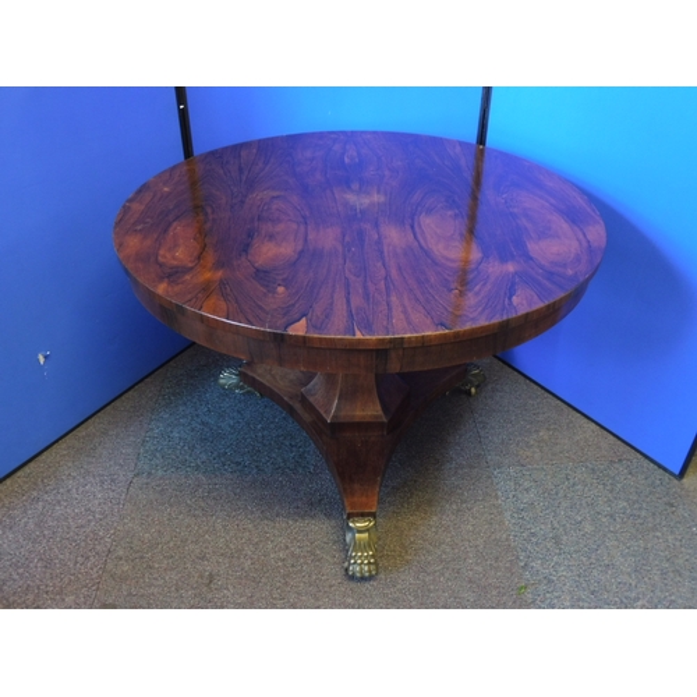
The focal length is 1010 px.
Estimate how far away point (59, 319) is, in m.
2.66
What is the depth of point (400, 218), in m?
2.29
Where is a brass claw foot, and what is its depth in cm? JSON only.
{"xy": [361, 547], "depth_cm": 242.4}
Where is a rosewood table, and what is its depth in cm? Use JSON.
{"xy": [357, 278], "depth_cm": 208.6}
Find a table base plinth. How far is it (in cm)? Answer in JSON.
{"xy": [354, 432], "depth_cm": 252.0}
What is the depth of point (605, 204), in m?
2.57
